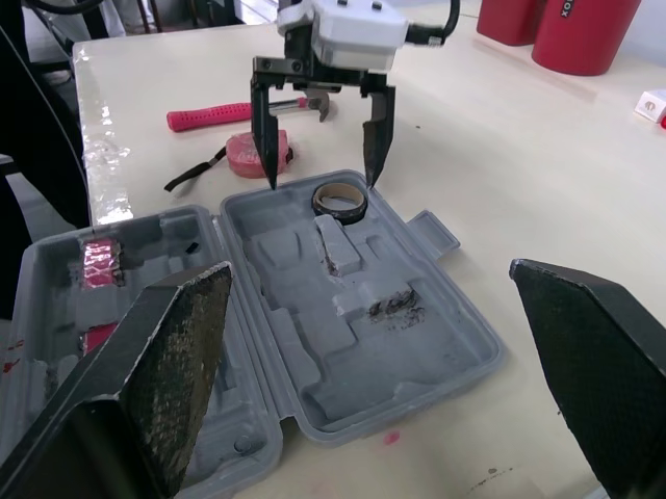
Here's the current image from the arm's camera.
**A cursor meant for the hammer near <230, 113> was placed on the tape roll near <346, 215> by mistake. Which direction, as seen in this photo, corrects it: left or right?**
Left

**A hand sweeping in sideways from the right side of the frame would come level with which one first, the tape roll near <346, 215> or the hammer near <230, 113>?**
The tape roll

